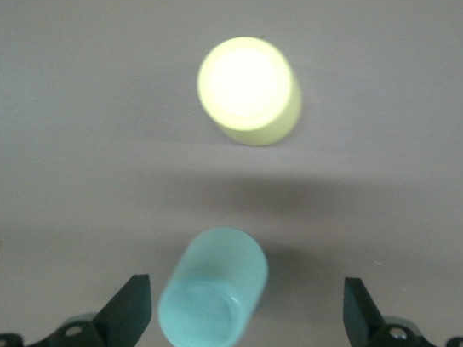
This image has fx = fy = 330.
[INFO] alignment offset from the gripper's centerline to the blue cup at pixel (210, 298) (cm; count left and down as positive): [2.7, 2.6]
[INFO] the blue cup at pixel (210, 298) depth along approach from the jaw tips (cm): 3.6
